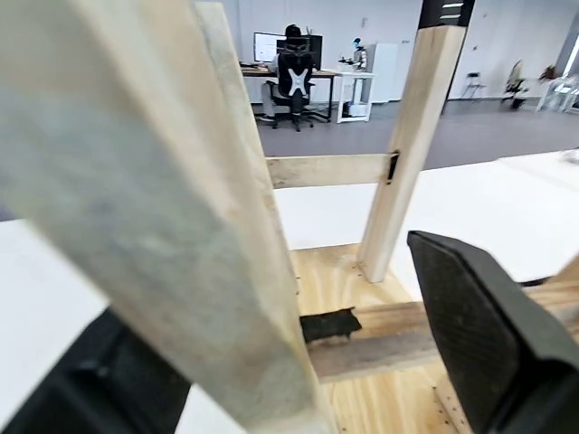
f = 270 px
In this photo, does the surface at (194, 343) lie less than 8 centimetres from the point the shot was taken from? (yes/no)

Yes

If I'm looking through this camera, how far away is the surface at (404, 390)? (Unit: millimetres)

203 millimetres

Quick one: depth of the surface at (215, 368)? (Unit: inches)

2.4 inches

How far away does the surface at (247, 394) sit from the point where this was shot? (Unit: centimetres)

6.5 centimetres

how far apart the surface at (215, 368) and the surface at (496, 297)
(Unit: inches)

2.5 inches

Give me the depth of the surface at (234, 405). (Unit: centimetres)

6.6 centimetres

